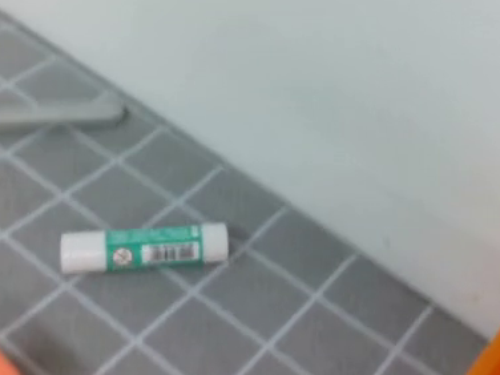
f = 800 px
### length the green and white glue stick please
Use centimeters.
8 cm

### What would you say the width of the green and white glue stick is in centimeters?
2 cm

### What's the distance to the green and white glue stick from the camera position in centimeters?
40 cm

